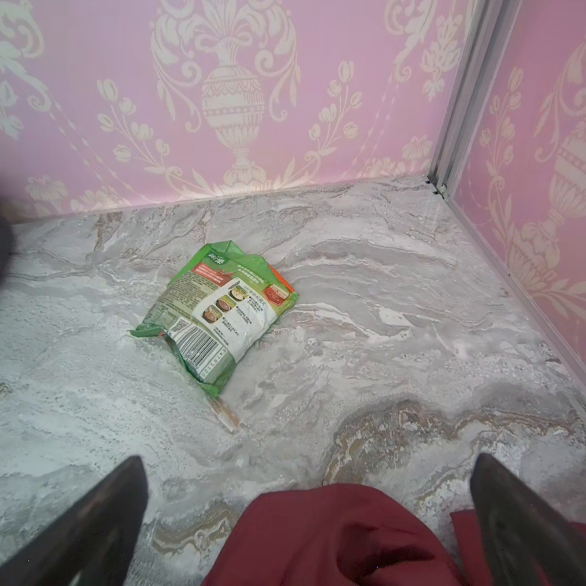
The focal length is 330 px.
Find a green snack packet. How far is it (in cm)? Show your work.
Position in the image: (223, 300)
Edges: (178, 357), (262, 257)
Apparent size = sqrt((262 - 178)^2 + (357 - 257)^2) = 131 px
Actual size: about 13.4 cm
Distance from the camera = focal length * actual size / apparent size = 330 * 13.4 / 131 = 33.8 cm
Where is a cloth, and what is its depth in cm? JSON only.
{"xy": [327, 535], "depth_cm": 19.8}
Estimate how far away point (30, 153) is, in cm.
42.7
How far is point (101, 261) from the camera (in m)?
0.403
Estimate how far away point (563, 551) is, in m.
0.061
